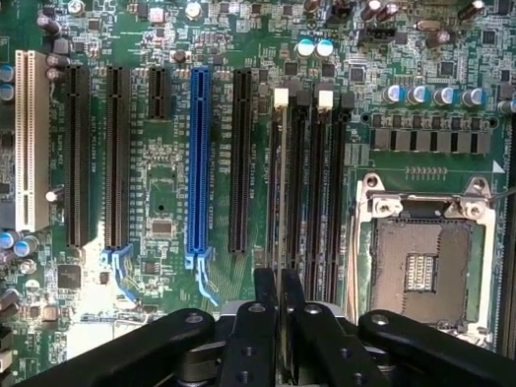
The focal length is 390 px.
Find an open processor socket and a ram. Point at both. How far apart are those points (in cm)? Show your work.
Open processor socket: pixel (419, 267), depth ≈ 20.0 cm
Ram: pixel (279, 189), depth ≈ 19.6 cm
Offset in the image plane ≈ 8.4 cm
Depth offset = 20.0 - 19.6 = 0.4 cm
Distance = sqrt(offset in the image plane^2 + depth offset^2) = sqrt(8.4^2 + 0.4^2) = 8.4 cm
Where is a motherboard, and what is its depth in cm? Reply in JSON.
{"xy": [160, 178], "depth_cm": 19.8}
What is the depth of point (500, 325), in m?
0.203
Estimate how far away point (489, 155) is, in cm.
19.8
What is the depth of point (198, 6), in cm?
19.2
